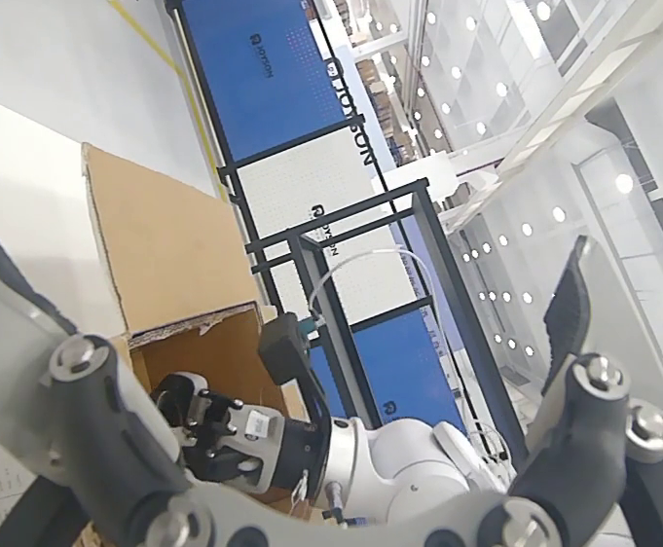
In this image, the depth of the point at <632, 24> is roughly 3.96 m.
The point at <344, 272> lies at a distance from the point at <632, 24> of about 3.63 m.
Looking at the point at <387, 385> and the point at <467, 25>, the camera sits closer to the point at <387, 385>.
The camera's distance to the point at <566, 13> comes out to 4.54 m.
Of the point at <196, 301> and the point at <344, 272>, the shallower in depth is the point at <196, 301>.
Measured in 3D, the distance from the point at <256, 413> to the point at <387, 385> is 2.97 m.
The range from the camera to the point at <256, 413> is 0.43 m.
